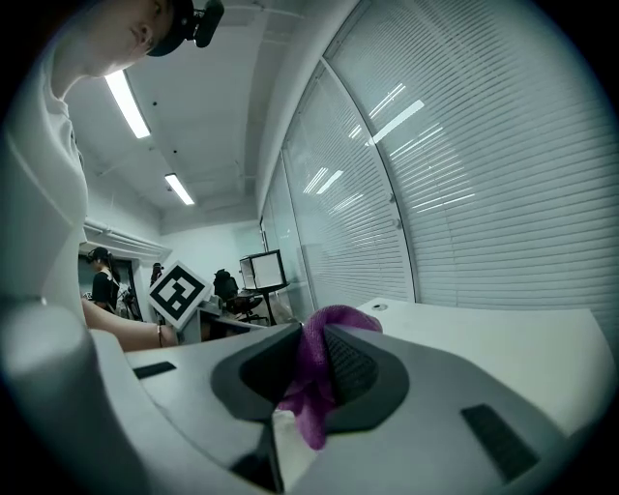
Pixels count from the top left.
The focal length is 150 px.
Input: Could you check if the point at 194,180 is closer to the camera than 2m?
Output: No
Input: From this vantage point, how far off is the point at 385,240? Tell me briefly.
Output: The point at 385,240 sits about 0.61m away.
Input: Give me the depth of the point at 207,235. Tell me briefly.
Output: The point at 207,235 sits about 3.72m away.
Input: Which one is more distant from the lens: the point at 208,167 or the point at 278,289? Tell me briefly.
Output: I'd go with the point at 208,167.
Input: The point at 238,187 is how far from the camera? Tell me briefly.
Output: I'd estimate 3.79m.
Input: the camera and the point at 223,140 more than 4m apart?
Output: No
